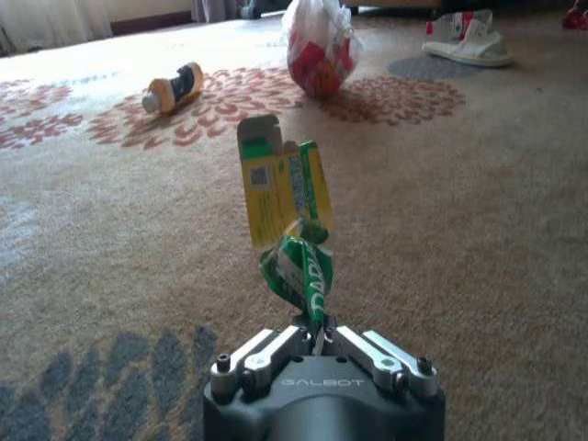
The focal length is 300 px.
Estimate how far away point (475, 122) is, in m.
0.49
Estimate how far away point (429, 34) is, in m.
1.07
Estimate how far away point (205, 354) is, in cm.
22.6
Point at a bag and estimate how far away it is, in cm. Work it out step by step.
Pixel: (323, 43)
Opposite edges: (288, 52), (359, 43)
Size in the image = sqrt((359 - 288)**2 + (52 - 43)**2) = 72 px
True size ~ 16.0 cm
Distance = focal length * true size / size in the image = 300 * 16.0 / 72 = 66.7 cm
